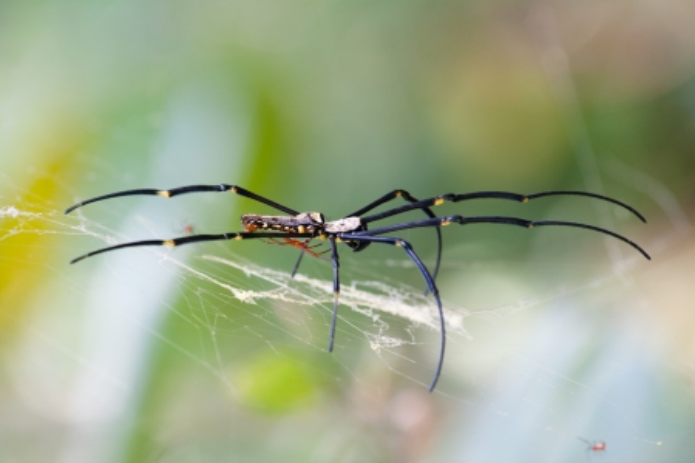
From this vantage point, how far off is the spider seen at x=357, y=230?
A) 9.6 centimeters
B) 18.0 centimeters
B
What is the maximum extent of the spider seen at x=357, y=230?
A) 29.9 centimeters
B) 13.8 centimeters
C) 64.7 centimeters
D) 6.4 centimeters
B
